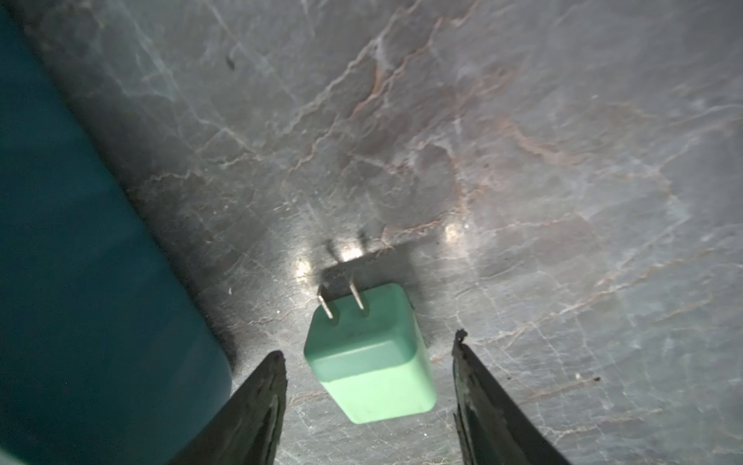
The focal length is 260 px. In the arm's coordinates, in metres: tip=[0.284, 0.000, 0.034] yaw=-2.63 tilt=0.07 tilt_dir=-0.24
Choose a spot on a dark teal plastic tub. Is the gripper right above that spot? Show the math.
Dark teal plastic tub: at (117, 381)
Where the gripper would land: (367, 375)
Error right in the picture ≈ -0.072 m
Error up in the picture ≈ 0.014 m (as if seen from straight overhead; perspective puts the point's pixel below the landing spot)
Picture right, in the arm's axes = (cos(yaw), sin(yaw)) = (cos(-2.63), sin(-2.63)) = (-0.872, -0.490)
Picture up, in the arm's axes = (-sin(yaw), cos(yaw)) = (0.490, -0.872)
Move = error right × picture right + error up × picture up = -0.072 × (-0.872, -0.490) + 0.014 × (0.490, -0.872) = (0.070, 0.023) m
New position = tip + move = (0.284, 0.000) + (0.070, 0.023) = (0.354, 0.023) m
Distance to move = √(0.070² + 0.023²) = 0.074 m
Lined up (within 0.02 m)? 0.074 ≥ 0.02, so no
